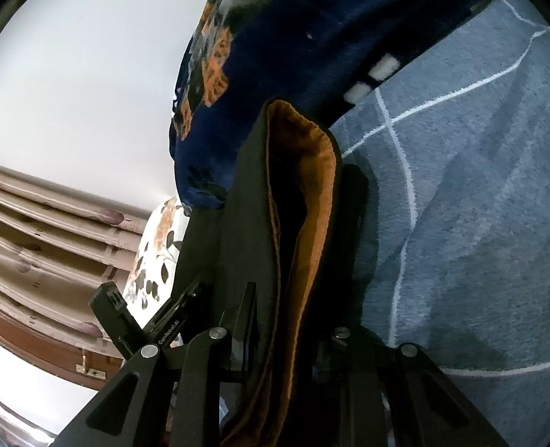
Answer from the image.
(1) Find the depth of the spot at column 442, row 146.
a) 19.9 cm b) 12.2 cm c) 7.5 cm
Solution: c
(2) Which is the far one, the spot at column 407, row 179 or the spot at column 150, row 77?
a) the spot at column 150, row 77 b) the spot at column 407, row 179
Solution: a
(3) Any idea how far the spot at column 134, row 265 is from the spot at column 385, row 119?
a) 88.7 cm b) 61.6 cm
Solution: a
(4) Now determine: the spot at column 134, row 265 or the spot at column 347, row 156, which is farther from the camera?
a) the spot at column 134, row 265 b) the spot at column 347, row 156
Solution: a
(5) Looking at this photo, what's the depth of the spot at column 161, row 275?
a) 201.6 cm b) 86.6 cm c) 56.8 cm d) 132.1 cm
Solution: c
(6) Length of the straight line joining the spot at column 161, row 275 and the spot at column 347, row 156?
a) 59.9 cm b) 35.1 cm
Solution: a
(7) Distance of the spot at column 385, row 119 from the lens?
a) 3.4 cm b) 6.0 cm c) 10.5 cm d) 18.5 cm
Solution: c
